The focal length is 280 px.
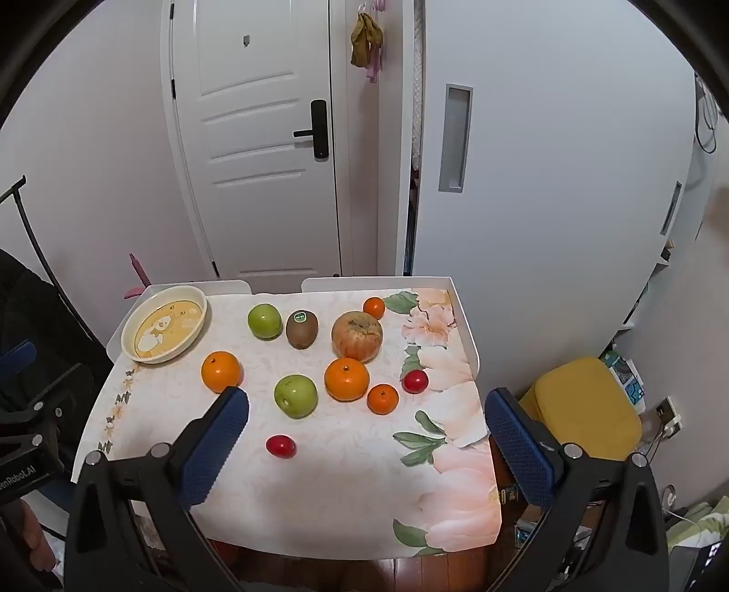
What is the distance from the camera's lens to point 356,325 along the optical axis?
0.370 meters

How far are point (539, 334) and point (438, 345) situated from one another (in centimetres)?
52.3

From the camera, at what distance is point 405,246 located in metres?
0.532

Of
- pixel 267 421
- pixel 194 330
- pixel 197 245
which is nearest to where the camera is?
pixel 267 421

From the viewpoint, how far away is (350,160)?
1.101 m

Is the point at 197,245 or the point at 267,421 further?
the point at 197,245

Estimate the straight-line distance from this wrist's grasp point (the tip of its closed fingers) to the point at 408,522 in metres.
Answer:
0.219

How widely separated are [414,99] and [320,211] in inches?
38.83

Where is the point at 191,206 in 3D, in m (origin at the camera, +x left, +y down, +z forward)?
(0.912, -0.544, 1.188)

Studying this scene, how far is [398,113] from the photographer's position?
1.294 ft

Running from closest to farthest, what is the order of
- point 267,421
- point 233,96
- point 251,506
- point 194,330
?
point 251,506
point 267,421
point 194,330
point 233,96

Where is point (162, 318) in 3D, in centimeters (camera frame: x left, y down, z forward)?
(40.8, 1.7, 45.6)

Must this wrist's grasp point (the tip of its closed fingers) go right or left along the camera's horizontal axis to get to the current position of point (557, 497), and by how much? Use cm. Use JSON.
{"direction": "right", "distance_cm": 4.7}

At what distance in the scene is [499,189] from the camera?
1.456 ft

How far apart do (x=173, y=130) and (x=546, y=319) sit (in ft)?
5.604

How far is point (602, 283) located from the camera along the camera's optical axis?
0.594 meters

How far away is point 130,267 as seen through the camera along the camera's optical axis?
0.822 meters

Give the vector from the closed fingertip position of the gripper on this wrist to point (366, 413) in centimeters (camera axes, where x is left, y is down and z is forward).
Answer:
(-0.1, 9.4, 20.8)

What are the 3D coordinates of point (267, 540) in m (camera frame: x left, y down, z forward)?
(0.105, 0.248, 0.211)

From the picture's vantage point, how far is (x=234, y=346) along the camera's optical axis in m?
0.417

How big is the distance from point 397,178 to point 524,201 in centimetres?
25.8

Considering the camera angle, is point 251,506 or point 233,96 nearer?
point 251,506

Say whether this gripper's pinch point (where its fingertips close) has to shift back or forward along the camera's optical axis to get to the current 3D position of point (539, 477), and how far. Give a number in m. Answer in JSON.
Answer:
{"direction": "back", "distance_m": 0.069}

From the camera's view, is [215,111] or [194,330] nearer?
[194,330]

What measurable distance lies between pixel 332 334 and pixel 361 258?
112.8cm

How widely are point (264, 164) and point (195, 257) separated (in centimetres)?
65.8

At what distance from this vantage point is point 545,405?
0.639 m
